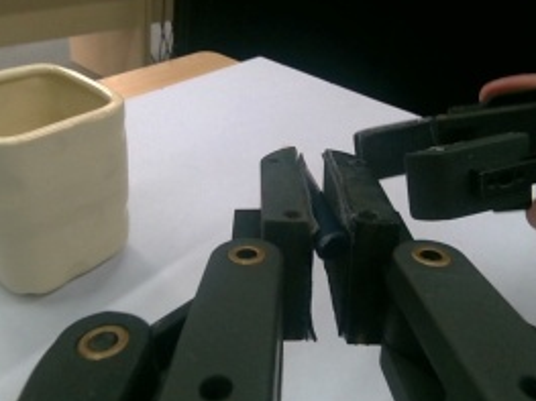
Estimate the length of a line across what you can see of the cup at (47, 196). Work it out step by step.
Actual size ≈ 13.0 cm
Edge pixels: (12, 68), (70, 280)
Apparent size = √((70 - 12)² + (280 - 68)²) = 220 px
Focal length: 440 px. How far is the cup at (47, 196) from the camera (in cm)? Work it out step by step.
Distance from the camera = focal length · actual size / apparent size = 440 · 13.0 / 220 = 26.0 cm
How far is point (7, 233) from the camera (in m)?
0.22
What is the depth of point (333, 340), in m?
0.26
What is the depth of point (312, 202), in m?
0.10
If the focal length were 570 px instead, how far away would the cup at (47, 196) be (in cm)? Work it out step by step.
Distance from the camera = focal length · actual size / apparent size = 570 · 13.0 / 220 = 33.7 cm
